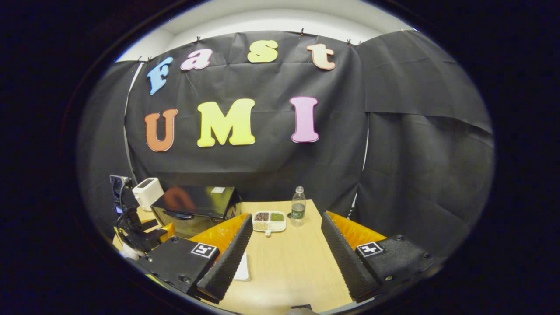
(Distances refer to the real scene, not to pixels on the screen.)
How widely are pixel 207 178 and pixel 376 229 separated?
1128 millimetres

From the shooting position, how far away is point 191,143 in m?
0.726

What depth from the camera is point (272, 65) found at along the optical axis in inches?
25.79

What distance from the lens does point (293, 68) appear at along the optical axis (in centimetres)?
66.3

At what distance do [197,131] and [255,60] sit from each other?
60.2 cm

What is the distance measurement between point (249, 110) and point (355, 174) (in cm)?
80.4

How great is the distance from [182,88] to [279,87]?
633 mm

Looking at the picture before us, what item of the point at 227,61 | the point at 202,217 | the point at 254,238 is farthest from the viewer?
the point at 227,61

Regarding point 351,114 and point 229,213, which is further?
point 351,114

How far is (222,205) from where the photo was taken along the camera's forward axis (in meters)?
0.442

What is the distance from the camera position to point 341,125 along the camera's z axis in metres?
0.771

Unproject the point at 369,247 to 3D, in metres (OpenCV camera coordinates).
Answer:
(0.057, 0.065, 0.061)

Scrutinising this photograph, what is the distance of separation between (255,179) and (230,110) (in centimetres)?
48.4

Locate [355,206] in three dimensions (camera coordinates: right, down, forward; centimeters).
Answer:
(54.3, 37.5, 87.9)

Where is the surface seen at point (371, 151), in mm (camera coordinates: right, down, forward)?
(545, -64, 728)

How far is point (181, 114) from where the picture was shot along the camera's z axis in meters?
0.665

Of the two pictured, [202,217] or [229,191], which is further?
[229,191]

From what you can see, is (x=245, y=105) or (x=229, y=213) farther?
(x=245, y=105)

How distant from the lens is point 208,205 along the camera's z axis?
0.438 m

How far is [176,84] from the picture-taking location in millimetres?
595

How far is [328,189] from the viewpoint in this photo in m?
0.881

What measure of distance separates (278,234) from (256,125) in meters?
0.635

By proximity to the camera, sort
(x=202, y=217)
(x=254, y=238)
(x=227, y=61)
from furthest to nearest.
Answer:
(x=227, y=61) > (x=254, y=238) > (x=202, y=217)
